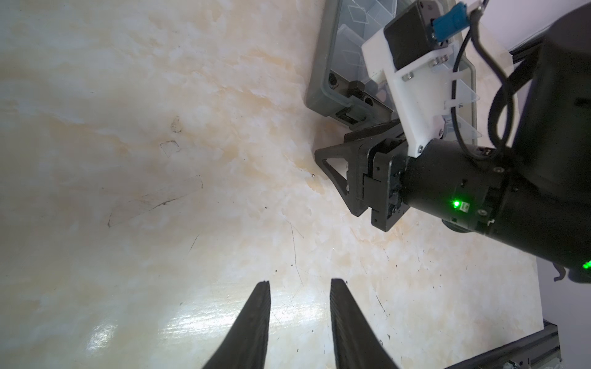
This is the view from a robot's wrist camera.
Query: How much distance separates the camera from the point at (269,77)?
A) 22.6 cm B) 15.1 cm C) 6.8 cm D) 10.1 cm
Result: A
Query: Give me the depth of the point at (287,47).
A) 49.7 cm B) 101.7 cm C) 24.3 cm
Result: C
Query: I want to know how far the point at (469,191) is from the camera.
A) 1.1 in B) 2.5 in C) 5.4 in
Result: C
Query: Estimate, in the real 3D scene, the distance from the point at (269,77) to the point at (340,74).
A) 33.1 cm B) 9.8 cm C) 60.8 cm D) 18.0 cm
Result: B
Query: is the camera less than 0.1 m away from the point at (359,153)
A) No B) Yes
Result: A
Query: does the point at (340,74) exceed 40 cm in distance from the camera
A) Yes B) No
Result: B
